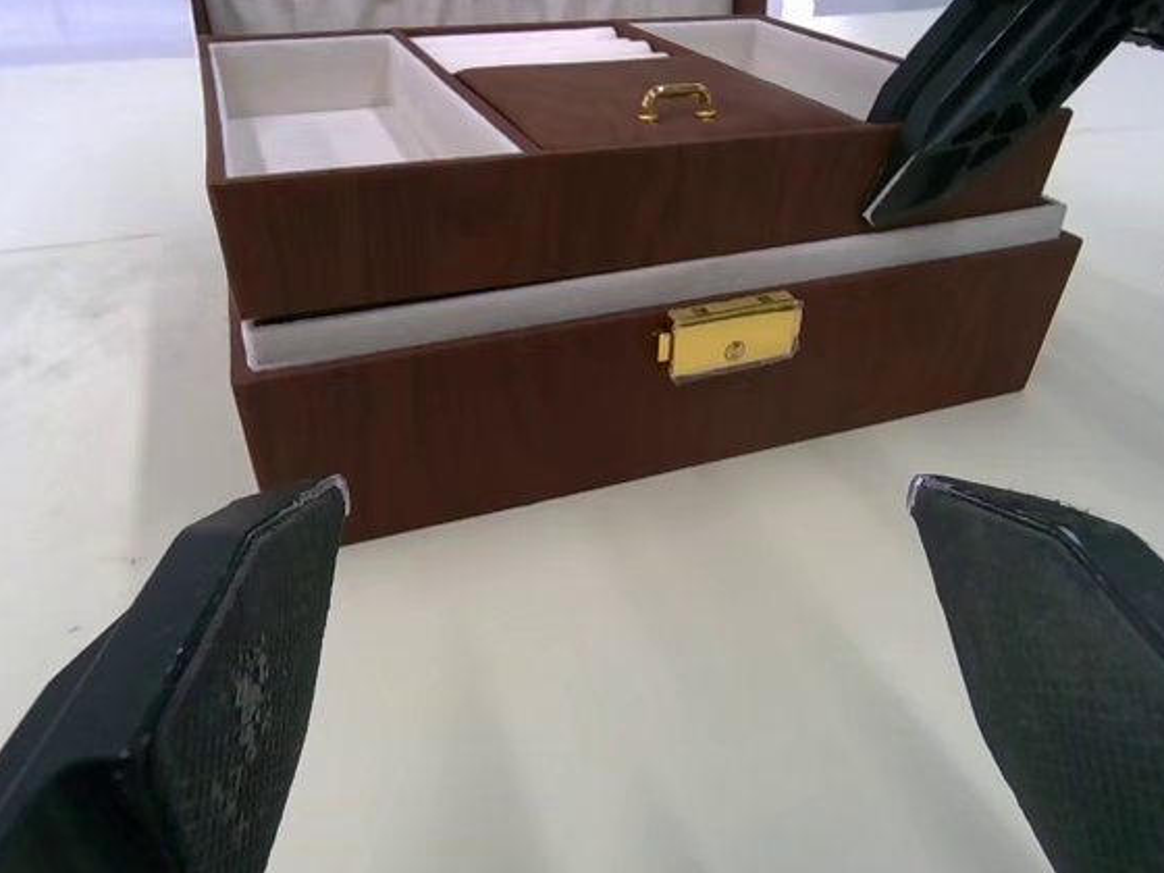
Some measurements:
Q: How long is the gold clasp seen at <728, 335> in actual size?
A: 4 cm.
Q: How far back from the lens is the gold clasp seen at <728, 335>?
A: 19 cm.
